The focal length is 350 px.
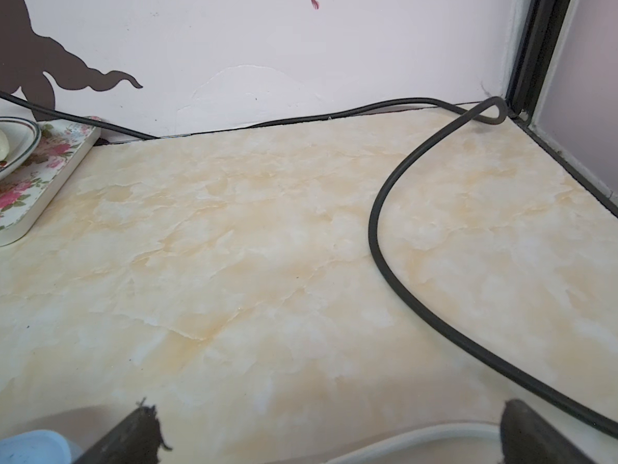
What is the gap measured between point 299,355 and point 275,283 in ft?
0.190

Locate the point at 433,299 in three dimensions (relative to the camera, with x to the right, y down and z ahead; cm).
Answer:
(8.4, 4.2, 23.0)

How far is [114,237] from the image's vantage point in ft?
1.021

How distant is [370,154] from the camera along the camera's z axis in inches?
14.49

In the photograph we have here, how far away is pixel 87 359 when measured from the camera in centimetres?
22.8

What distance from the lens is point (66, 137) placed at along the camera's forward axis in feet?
1.431

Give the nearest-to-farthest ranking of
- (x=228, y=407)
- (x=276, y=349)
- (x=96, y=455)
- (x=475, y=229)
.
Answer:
(x=96, y=455) < (x=228, y=407) < (x=276, y=349) < (x=475, y=229)

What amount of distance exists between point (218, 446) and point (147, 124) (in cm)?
41.0

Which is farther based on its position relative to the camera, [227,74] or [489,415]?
[227,74]

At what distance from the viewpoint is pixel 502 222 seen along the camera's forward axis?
275 millimetres

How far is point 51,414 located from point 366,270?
0.668 feet

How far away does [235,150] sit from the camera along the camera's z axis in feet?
1.317

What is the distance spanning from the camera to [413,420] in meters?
0.180

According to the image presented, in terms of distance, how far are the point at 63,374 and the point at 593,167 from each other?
507 mm

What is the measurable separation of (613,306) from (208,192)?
1.088ft

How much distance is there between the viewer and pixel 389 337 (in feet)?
0.704

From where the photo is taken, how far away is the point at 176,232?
1.014ft

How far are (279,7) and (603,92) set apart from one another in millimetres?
367

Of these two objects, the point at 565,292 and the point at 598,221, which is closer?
the point at 565,292

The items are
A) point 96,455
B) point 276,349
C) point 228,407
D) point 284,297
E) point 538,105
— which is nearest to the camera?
point 96,455

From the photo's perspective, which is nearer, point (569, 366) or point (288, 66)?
point (569, 366)

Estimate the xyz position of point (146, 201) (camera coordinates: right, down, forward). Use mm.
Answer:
(-155, -28, 346)

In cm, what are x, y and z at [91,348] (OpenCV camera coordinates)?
(-13.8, 6.9, 23.4)
